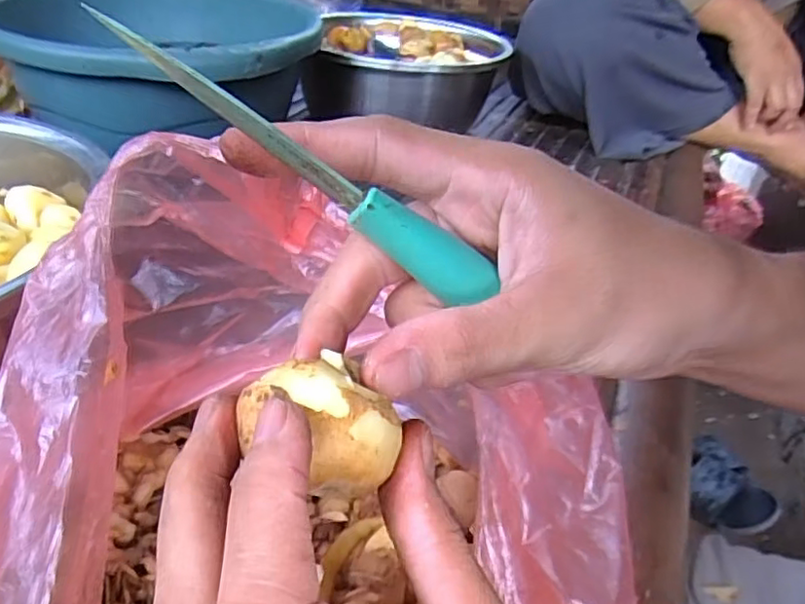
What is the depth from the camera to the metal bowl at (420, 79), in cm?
84.5
